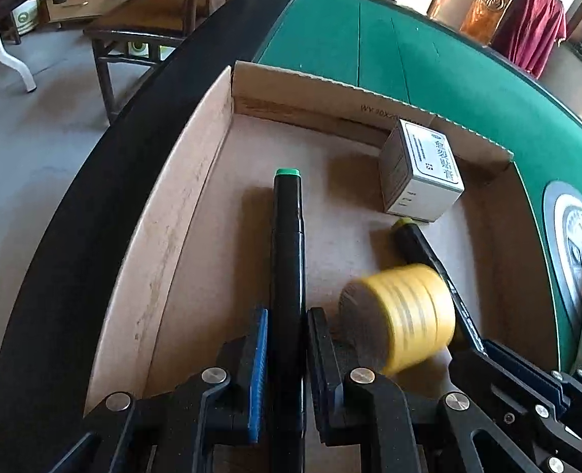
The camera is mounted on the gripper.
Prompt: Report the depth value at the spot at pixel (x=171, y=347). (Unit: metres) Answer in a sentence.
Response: It's 0.117 metres away.

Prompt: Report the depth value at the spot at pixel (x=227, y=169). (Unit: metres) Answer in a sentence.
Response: It's 0.163 metres away.

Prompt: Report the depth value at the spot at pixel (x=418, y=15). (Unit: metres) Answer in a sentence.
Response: It's 0.399 metres away.

